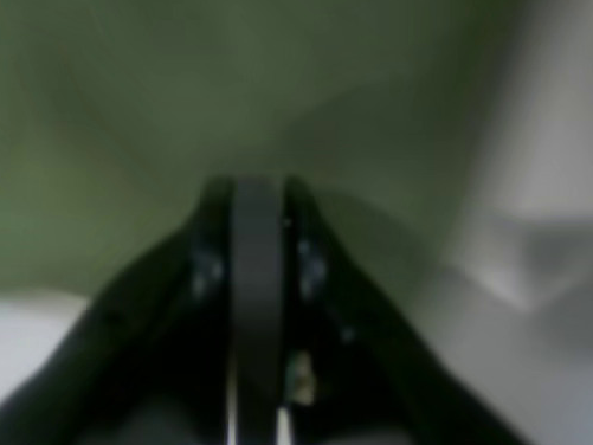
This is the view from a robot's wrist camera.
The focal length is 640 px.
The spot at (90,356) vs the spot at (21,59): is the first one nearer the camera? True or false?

true

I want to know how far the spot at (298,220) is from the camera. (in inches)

4.1

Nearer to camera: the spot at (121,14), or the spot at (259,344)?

spot at (259,344)

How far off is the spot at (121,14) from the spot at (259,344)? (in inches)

3.9

